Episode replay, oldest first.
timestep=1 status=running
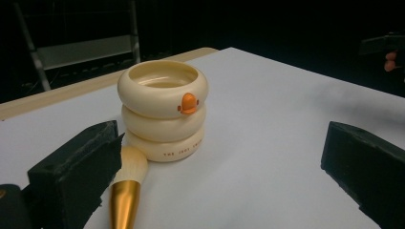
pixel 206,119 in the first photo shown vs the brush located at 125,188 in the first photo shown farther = pixel 206,119 in the first photo shown
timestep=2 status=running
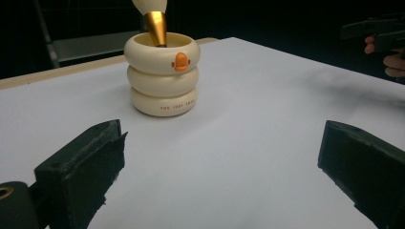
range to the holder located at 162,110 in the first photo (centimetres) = 20
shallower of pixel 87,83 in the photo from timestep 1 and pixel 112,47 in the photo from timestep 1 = pixel 87,83 in the photo from timestep 1
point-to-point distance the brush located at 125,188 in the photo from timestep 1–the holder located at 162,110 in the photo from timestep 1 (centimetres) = 8
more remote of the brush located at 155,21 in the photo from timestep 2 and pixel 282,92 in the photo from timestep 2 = pixel 282,92 in the photo from timestep 2
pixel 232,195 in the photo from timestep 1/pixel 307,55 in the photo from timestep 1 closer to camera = pixel 232,195 in the photo from timestep 1
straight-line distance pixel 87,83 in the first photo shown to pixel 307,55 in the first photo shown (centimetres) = 70
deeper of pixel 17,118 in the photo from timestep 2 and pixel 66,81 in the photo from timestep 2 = pixel 66,81 in the photo from timestep 2
